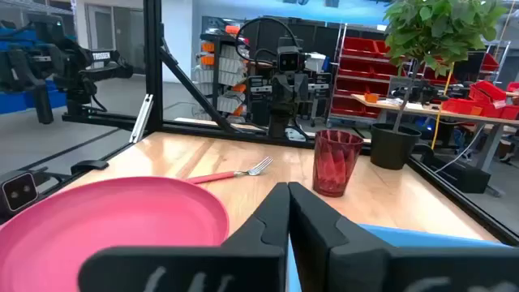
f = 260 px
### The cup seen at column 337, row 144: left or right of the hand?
right

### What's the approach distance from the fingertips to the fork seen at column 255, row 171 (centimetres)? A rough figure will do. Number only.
41

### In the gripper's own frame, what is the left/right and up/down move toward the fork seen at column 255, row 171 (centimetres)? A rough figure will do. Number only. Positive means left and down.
2, 18

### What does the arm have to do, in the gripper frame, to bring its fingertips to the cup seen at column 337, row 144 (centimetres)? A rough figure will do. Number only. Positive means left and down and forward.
-12, 10, 33

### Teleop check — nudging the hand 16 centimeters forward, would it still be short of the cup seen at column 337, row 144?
yes

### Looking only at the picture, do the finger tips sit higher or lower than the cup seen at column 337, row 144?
lower

